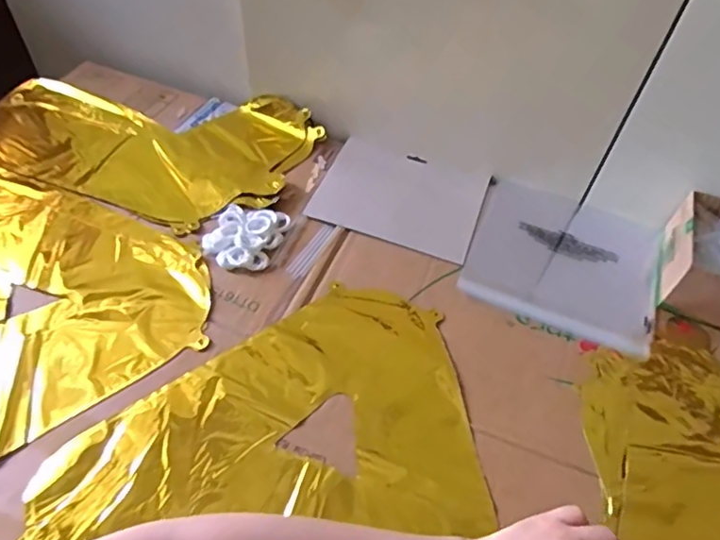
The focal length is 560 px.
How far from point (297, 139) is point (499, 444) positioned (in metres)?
0.456

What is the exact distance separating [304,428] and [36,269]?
0.331m

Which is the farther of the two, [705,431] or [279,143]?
[279,143]

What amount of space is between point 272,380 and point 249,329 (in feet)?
0.199

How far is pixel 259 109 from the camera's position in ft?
2.522

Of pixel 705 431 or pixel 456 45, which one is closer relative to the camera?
pixel 705 431

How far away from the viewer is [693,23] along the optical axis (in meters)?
0.535

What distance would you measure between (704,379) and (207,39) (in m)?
0.900

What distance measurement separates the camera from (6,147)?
2.308ft

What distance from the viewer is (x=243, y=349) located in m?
0.542

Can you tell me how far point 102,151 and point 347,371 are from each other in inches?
17.24

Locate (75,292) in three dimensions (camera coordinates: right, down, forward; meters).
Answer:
(-0.291, 0.023, 0.572)

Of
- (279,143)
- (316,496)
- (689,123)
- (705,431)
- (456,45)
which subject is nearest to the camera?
(316,496)

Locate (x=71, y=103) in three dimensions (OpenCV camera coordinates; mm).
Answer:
(-402, -231, 779)

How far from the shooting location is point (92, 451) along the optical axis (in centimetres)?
47.8

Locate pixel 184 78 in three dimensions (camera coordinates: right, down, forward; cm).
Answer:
(-32.4, -35.2, 103.8)

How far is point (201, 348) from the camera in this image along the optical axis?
1.764 feet

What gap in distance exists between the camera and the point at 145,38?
3.010 ft

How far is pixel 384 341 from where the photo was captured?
21.74 inches

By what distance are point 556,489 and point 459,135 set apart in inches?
17.05

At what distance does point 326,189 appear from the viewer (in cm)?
69.9

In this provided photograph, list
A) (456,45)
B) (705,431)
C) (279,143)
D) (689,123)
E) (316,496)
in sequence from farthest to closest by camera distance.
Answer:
(279,143) → (456,45) → (689,123) → (705,431) → (316,496)

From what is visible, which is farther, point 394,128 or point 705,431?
point 394,128
